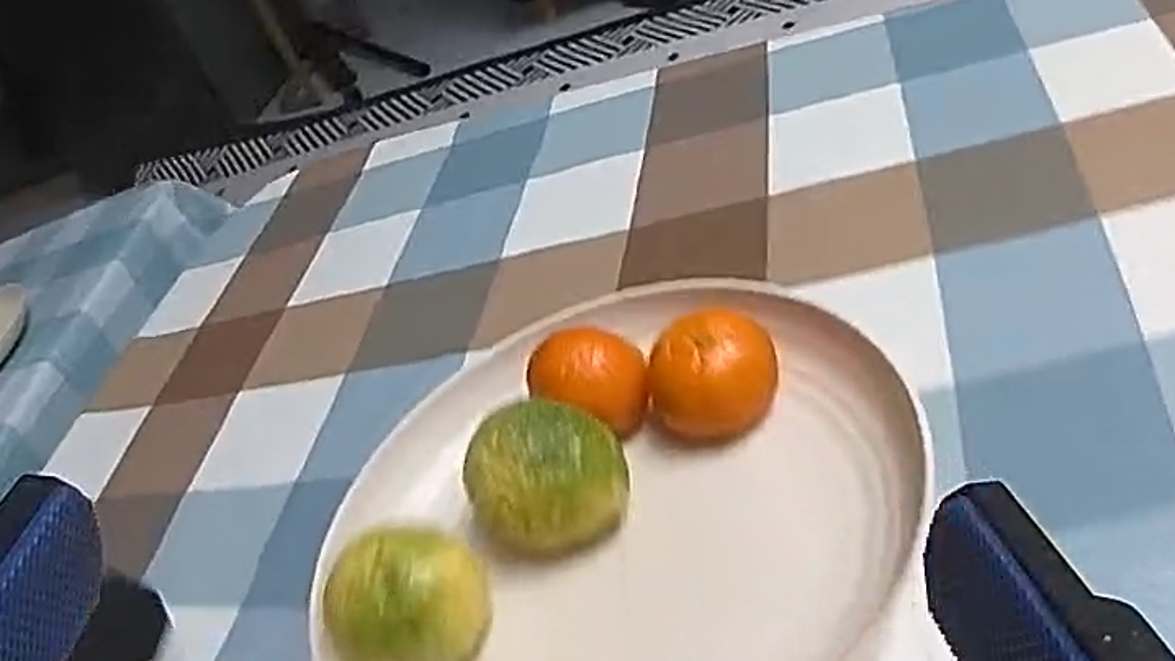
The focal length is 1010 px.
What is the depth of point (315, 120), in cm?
209.6
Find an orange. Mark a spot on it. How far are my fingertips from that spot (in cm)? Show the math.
Where the fingertips would meet: at (521, 493), depth ~ 12.9 cm
Orange: at (715, 357), depth ~ 31.1 cm
Ahead = object depth - fingertip depth = 31.1 - 12.9 = 18.2 cm
Right of the fingertips ~ 6.3 cm
Down from the fingertips ~ 0.8 cm
Straight-line distance = sqrt(ahead**2 + right**2 + down**2) = sqrt(18.2**2 + 6.3**2 + 0.8**2) = 19.3 cm
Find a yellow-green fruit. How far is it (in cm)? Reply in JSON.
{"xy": [406, 601], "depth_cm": 26.5}
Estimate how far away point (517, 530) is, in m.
0.294
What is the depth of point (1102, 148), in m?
0.352
